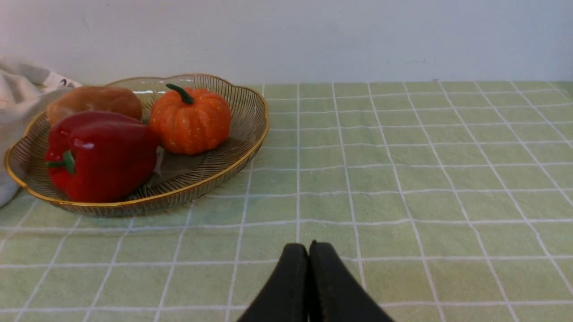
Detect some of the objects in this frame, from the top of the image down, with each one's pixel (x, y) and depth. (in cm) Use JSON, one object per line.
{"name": "white cloth", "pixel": [27, 90], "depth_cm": 49.8}
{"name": "brown bread roll", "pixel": [123, 101], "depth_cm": 42.9}
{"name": "orange pumpkin", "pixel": [189, 121], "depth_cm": 39.6}
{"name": "red bell pepper", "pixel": [91, 156], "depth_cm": 32.5}
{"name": "gold wire basket", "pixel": [181, 180], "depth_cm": 39.2}

